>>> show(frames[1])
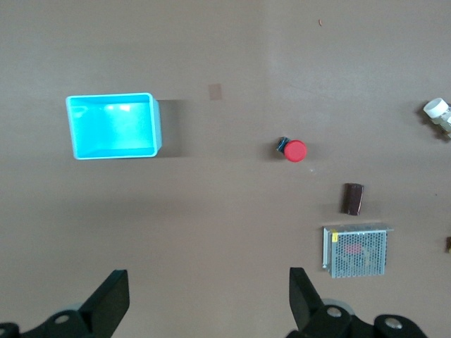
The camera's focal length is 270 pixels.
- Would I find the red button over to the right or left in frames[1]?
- Right.
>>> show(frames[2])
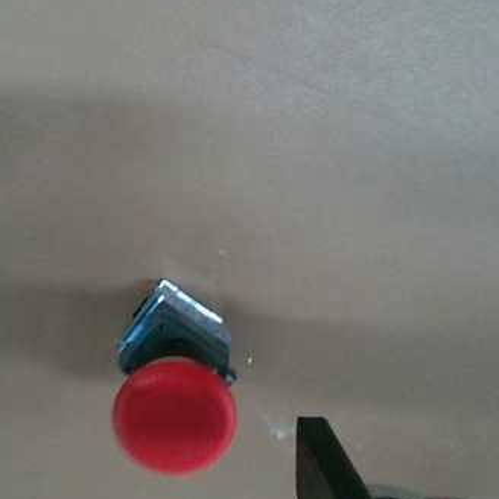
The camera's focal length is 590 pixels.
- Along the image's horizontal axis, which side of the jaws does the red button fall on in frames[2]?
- Right.
